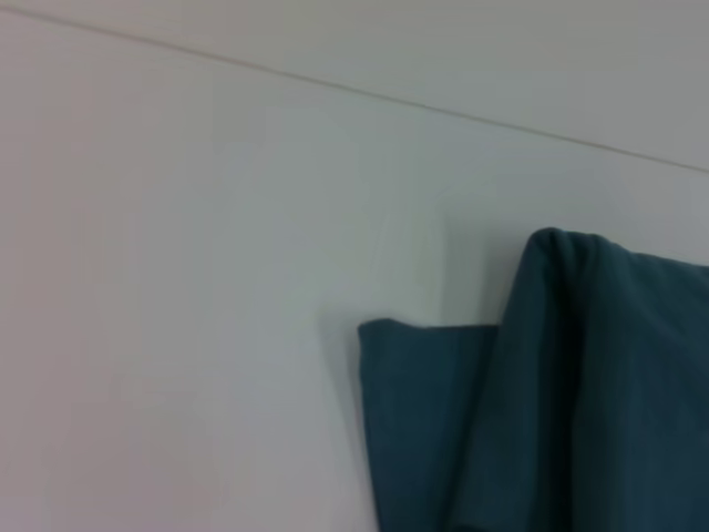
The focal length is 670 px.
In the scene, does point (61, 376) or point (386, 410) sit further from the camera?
point (386, 410)

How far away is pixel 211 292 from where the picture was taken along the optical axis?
0.24 m

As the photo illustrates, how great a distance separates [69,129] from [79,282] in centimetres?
6.6

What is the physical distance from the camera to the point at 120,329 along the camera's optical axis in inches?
8.68

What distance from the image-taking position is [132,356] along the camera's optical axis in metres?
0.22

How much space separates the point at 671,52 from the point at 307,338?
0.32 m

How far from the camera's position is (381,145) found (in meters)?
0.30

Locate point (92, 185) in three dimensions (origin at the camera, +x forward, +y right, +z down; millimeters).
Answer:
(245, -92, -31)

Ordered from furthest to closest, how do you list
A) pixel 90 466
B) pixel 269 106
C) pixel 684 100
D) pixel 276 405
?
pixel 684 100, pixel 269 106, pixel 276 405, pixel 90 466

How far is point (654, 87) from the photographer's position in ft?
1.27

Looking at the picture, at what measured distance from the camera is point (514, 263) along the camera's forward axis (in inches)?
11.30

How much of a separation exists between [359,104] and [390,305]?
0.10 metres

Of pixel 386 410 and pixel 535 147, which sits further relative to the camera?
pixel 535 147

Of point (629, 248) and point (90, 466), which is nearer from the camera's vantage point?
point (90, 466)

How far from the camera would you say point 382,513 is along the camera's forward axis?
21.4cm

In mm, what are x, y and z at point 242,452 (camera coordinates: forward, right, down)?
(212, -33, 57)

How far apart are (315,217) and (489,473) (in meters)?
0.12

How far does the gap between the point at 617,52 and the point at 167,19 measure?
256 millimetres

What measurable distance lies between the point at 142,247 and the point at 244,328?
0.152 ft

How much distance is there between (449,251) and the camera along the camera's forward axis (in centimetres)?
28.0

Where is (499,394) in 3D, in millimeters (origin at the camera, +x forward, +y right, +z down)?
(241, 54, 44)

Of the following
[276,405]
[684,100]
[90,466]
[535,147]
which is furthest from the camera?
[684,100]

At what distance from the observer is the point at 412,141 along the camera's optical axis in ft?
1.01
